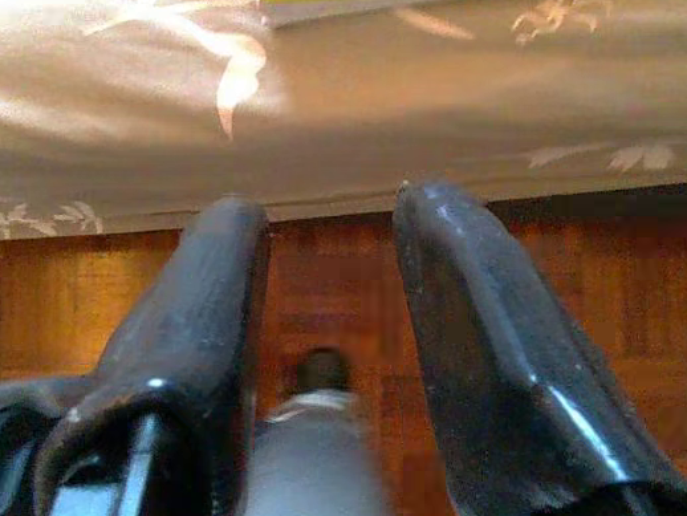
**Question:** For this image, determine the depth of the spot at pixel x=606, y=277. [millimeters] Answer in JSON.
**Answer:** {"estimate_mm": 727}

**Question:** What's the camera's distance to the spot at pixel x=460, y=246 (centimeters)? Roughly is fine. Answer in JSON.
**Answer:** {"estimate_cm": 7}

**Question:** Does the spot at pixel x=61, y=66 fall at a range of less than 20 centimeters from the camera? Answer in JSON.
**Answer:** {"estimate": false}

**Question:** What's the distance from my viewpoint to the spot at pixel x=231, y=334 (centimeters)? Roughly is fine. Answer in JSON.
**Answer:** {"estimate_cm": 6}

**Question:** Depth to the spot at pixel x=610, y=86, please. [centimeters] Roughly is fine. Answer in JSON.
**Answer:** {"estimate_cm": 25}

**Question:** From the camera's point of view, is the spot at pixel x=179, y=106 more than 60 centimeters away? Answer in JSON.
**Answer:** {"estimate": false}

